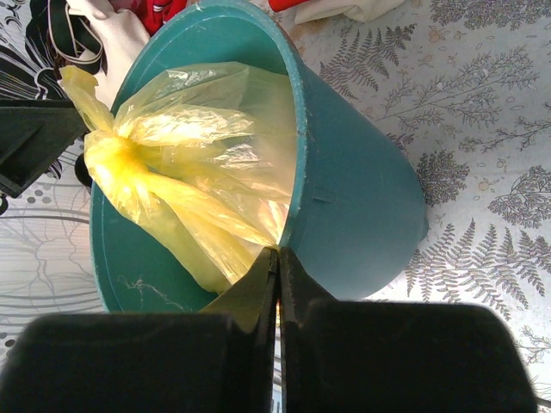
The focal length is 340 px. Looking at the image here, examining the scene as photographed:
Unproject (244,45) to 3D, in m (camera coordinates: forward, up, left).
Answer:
(0.249, 0.125, 0.024)

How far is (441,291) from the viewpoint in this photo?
0.363 meters

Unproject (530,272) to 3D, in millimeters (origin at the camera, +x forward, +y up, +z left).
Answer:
(311, -57, -239)

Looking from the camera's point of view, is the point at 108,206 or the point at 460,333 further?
the point at 108,206

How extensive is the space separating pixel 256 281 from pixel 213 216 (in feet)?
0.335

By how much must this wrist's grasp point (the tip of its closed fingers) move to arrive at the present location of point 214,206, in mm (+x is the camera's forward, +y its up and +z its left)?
(48, 21, 36)

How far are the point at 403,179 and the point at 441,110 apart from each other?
0.143 meters

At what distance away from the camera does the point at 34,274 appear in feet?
2.324

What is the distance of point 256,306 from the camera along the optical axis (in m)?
0.081

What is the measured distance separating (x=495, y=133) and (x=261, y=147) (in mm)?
271

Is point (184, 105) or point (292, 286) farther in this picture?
point (184, 105)

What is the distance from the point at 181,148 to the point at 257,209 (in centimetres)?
7.0

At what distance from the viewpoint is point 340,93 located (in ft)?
1.531

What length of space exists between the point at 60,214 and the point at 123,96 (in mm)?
593

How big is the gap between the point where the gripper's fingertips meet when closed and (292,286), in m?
0.054

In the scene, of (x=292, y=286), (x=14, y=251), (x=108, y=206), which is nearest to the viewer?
(x=292, y=286)

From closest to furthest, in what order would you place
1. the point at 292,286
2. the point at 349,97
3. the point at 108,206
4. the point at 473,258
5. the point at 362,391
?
1. the point at 362,391
2. the point at 292,286
3. the point at 108,206
4. the point at 473,258
5. the point at 349,97

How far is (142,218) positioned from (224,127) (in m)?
0.086

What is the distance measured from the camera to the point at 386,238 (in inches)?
10.51

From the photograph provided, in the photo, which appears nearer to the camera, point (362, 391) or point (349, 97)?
point (362, 391)

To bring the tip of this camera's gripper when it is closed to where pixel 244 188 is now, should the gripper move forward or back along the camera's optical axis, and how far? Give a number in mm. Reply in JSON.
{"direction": "forward", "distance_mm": 60}

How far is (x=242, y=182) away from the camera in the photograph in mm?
212

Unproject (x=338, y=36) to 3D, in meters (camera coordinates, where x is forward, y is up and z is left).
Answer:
(0.479, 0.252, -0.089)

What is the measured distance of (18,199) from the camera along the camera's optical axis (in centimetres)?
68.7

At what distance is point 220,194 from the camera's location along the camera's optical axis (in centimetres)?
21.3

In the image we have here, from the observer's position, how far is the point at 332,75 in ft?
1.567

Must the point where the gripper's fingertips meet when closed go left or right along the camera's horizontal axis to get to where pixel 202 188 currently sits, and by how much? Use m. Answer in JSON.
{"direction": "left", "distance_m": 0.048}
